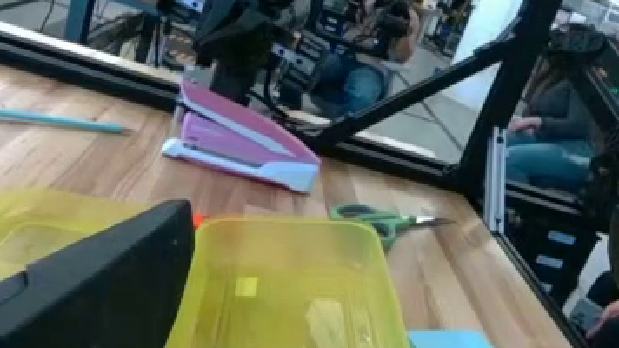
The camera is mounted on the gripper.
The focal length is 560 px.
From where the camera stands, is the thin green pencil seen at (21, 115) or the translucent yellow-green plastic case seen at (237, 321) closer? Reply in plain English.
The translucent yellow-green plastic case is in front.
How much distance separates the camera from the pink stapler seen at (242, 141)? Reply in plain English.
Its depth is about 613mm.
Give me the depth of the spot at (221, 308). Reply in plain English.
Roughly 416mm from the viewpoint.
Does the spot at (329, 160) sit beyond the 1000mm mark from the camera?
nope
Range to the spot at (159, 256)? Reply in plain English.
It's roughly 94mm from the lens.
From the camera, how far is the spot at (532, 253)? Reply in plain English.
Maybe 836mm.
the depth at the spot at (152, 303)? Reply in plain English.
Depth: 93mm.
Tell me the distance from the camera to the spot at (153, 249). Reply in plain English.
92mm.
